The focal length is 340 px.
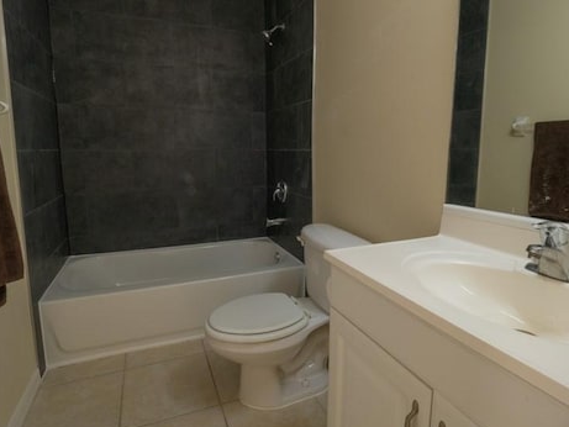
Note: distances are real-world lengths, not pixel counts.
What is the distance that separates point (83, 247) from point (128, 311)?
815mm

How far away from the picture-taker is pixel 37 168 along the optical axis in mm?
1761

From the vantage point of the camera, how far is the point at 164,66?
93.8 inches

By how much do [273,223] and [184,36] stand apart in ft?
4.91

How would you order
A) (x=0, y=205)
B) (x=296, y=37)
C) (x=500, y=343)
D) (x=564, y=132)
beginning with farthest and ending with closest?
(x=296, y=37) > (x=0, y=205) > (x=564, y=132) > (x=500, y=343)

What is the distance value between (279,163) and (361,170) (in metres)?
1.00

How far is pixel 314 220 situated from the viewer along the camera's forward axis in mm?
2087

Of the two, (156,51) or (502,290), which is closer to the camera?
(502,290)

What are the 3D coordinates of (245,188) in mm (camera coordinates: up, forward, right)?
(207, 2752, -324)

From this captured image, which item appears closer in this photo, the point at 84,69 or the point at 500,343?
the point at 500,343

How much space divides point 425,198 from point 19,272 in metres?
1.50

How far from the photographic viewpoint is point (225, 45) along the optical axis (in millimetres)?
2515

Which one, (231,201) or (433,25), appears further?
(231,201)

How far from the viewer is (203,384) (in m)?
1.66

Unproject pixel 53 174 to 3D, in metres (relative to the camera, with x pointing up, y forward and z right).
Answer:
(0.24, 2.06, -1.42)

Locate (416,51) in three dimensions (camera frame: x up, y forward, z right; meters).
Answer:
(0.59, 1.25, 0.48)

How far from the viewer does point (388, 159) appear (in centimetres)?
145

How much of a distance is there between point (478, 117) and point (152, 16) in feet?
7.24

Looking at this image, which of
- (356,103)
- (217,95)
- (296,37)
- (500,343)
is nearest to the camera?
(500,343)

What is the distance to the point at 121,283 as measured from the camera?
244 cm

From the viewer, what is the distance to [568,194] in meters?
0.91

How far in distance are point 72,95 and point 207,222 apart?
4.14 feet

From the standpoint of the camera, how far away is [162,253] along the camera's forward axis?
253 centimetres
